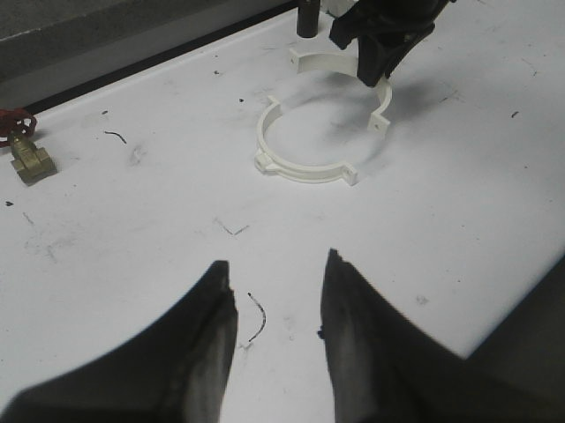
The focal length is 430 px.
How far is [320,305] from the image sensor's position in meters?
0.366

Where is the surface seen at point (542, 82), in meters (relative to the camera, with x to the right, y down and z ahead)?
(0.336, -0.142, 0.566)

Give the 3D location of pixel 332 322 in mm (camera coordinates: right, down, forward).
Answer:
(13, 34, 114)

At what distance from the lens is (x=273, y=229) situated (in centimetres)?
41.3

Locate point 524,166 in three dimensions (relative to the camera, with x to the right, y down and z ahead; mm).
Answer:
(260, -27, 470)

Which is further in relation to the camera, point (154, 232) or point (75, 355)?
point (154, 232)

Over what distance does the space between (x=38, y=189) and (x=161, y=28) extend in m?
0.246

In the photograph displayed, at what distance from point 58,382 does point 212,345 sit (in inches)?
1.27

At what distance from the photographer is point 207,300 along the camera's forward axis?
0.096m

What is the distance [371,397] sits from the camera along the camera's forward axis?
0.079 meters

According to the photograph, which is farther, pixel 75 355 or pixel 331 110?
pixel 331 110

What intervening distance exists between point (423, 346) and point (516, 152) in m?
0.473

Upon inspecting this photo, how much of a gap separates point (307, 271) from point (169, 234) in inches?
5.27

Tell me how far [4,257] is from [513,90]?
1.948ft

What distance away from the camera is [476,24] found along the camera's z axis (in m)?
0.651

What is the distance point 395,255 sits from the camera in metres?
0.398

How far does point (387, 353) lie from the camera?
0.246 ft

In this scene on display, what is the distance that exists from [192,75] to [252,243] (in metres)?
0.266

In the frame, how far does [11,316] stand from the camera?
1.157 ft

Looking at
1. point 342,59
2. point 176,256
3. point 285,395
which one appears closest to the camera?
point 285,395

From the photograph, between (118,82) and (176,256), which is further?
(118,82)

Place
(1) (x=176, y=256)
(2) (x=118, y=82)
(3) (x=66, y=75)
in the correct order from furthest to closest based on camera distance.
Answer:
(2) (x=118, y=82), (3) (x=66, y=75), (1) (x=176, y=256)

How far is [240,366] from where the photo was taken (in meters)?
0.333
